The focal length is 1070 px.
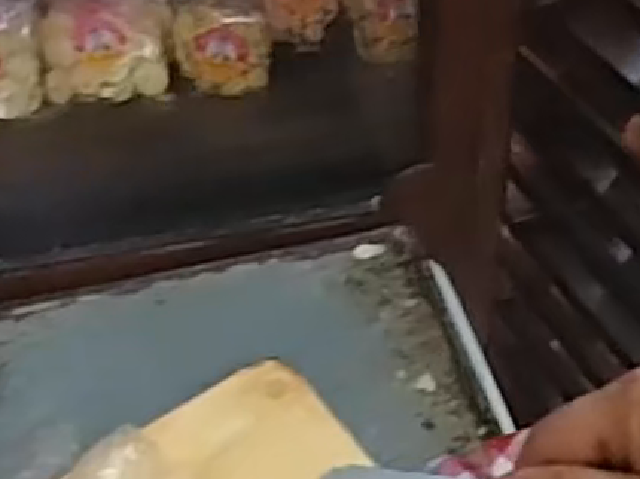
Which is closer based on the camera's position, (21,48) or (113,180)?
(21,48)

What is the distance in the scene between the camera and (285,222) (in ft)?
2.967

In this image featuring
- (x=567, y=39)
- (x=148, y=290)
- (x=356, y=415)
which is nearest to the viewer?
(x=356, y=415)

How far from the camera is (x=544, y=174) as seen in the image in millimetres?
1136

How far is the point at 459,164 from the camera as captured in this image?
2.884 ft

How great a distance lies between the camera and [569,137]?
107.1cm

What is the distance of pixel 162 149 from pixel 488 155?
356 millimetres

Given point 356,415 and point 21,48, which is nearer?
point 356,415

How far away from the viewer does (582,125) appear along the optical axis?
104.3cm

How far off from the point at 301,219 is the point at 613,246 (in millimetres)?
341

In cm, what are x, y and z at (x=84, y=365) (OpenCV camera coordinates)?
(-18.3, 9.8, 83.2)

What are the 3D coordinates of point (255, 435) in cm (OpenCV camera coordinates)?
(-2.2, 6.6, 35.8)

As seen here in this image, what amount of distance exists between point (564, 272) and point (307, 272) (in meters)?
0.383

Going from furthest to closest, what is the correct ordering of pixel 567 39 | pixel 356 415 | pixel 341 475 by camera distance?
pixel 567 39
pixel 356 415
pixel 341 475

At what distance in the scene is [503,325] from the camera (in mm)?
1300

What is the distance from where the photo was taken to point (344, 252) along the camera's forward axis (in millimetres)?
898

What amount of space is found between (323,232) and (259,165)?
0.738 ft

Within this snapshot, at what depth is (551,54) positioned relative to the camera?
1.049 meters

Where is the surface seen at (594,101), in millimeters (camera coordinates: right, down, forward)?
(262, -131, 1013)

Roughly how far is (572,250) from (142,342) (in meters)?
0.490

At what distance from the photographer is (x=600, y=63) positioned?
3.214 ft

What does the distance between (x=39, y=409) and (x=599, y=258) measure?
0.574 m
